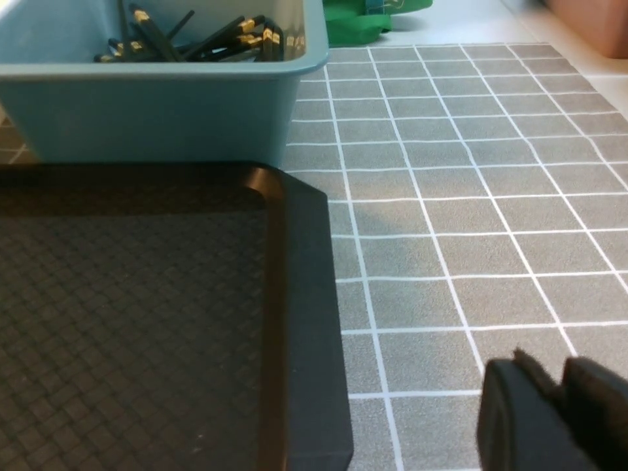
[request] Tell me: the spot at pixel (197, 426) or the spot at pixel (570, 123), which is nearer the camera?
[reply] the spot at pixel (197, 426)
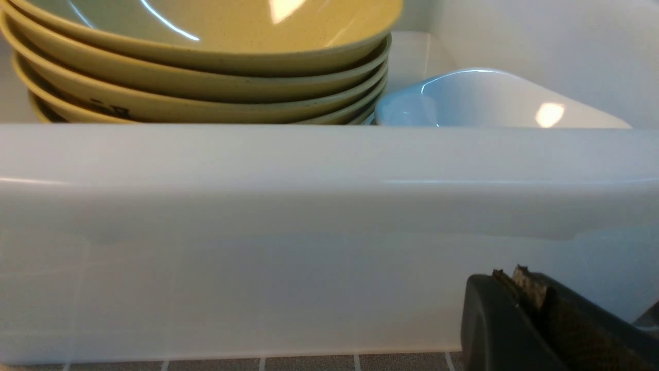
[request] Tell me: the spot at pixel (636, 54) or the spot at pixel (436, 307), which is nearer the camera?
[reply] the spot at pixel (436, 307)
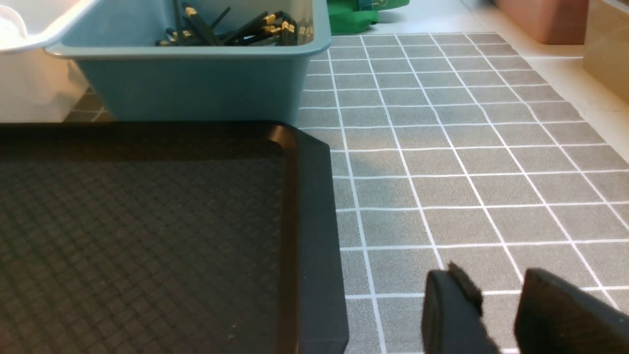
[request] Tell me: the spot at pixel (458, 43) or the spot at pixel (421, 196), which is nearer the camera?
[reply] the spot at pixel (421, 196)
